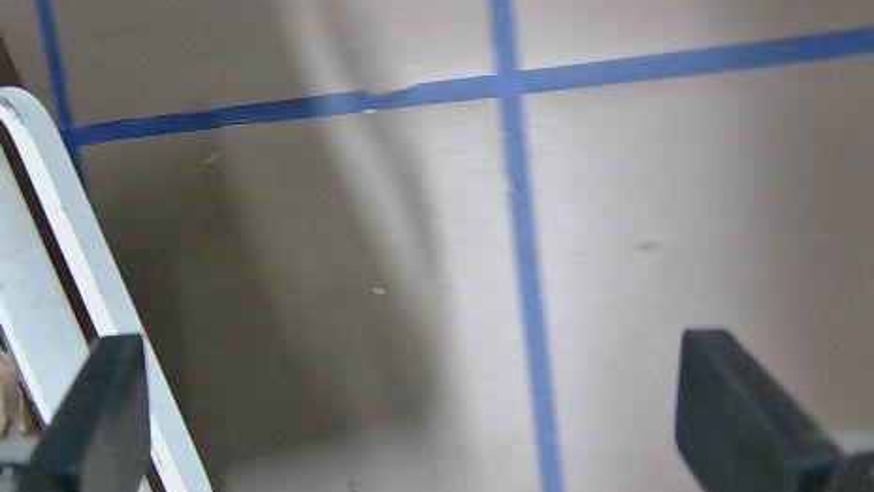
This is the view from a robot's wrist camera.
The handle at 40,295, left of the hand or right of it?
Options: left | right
left
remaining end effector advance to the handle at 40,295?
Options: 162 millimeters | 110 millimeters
110 millimeters
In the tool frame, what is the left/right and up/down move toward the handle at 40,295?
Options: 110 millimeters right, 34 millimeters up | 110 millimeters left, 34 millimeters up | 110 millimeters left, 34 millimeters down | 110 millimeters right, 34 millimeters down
110 millimeters left, 34 millimeters down
